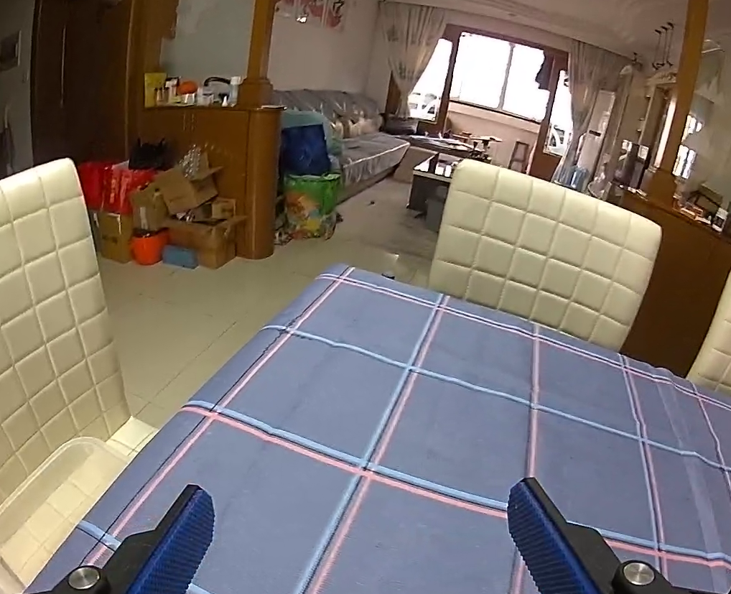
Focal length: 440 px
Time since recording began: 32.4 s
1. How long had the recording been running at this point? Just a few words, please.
32.4 seconds
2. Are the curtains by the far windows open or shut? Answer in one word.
Open
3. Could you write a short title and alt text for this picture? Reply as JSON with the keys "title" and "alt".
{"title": "Dining table looking toward the living room", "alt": "A table with a blue checked cloth and cream quilted chairs, with a sofa and bright windows in the room beyond."}
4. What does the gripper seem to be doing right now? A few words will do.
Hovering over a bare table, holding nothing visible
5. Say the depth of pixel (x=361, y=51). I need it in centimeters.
512 cm
